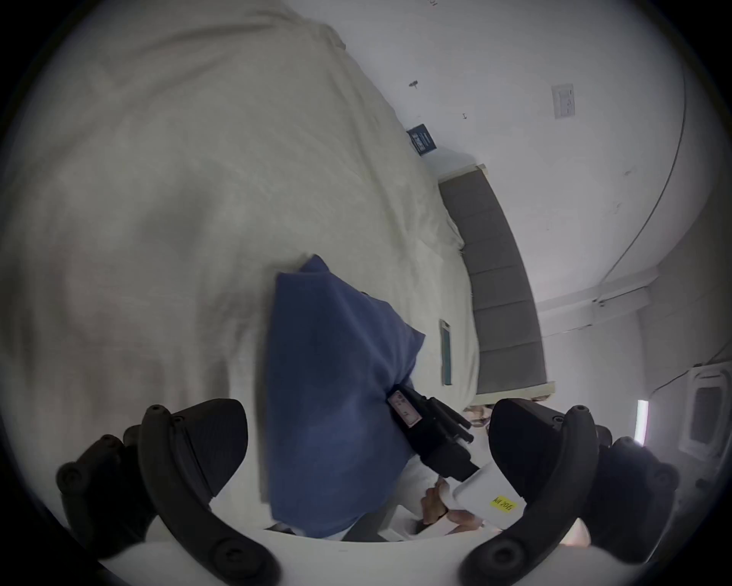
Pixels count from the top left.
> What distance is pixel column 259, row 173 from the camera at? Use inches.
5.9 in
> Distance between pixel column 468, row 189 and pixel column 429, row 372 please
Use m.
1.009 m
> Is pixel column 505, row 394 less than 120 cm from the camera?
Yep
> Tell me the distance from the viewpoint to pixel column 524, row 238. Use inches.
66.1 in
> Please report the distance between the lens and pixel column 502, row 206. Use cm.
136.0 cm
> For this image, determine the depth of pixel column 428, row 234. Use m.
0.548 m
